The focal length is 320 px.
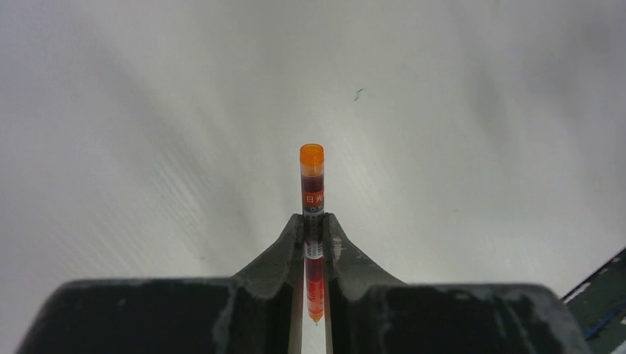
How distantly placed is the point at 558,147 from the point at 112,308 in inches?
14.23

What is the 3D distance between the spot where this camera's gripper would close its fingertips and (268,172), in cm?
8.9

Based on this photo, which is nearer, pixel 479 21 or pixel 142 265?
pixel 142 265

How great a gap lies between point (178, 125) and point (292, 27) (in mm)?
99

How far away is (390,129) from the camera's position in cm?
24.6

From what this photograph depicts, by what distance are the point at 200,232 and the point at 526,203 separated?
291 mm

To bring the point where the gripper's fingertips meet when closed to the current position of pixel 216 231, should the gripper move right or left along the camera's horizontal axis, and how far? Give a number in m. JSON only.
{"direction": "left", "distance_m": 0.071}

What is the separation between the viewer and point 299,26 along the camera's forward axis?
8.38 inches

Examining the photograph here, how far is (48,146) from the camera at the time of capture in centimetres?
19.0

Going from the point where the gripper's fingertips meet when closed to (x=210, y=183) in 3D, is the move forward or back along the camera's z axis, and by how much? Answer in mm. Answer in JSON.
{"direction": "forward", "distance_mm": 71}

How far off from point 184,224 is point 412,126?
0.185m

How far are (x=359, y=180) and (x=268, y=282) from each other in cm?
18.3

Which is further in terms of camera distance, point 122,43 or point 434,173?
point 434,173

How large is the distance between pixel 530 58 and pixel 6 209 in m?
0.394

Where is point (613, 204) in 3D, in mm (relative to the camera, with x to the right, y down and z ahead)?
(309, 28, 331)

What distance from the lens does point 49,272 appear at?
20.5cm

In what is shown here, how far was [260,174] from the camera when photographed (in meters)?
0.228

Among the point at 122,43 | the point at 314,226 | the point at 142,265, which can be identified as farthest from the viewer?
the point at 142,265

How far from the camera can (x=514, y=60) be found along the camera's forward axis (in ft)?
0.859

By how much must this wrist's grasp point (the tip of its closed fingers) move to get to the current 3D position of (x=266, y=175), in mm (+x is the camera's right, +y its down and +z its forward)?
(-35, -21, 80)

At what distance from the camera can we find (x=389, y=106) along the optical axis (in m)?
0.242

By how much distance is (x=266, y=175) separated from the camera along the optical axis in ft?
0.751

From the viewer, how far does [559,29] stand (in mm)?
267

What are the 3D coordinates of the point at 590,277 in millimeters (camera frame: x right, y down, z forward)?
(301, 110, 347)

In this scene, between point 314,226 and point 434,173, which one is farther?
point 434,173

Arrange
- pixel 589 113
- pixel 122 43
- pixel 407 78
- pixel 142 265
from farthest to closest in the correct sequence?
1. pixel 589 113
2. pixel 407 78
3. pixel 142 265
4. pixel 122 43

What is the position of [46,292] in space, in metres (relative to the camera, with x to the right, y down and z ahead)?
(-0.179, 0.075, 0.207)
